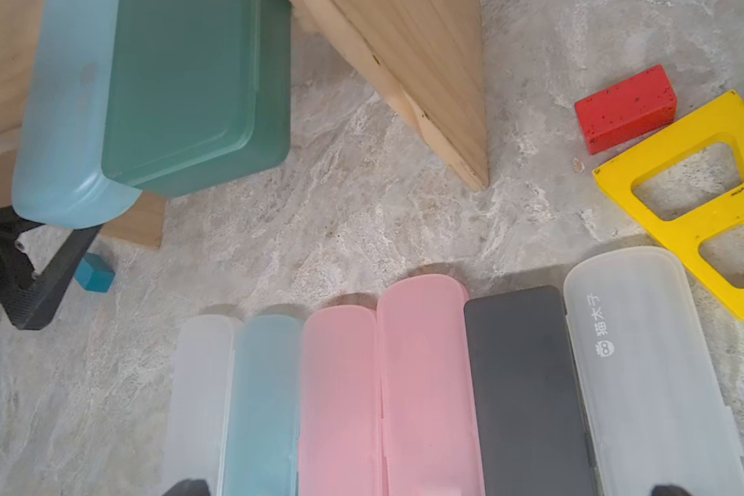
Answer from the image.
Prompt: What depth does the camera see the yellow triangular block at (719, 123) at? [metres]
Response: about 0.295 m

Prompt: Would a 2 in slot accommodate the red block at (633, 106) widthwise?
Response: yes

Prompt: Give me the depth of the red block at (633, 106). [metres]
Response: about 0.305 m

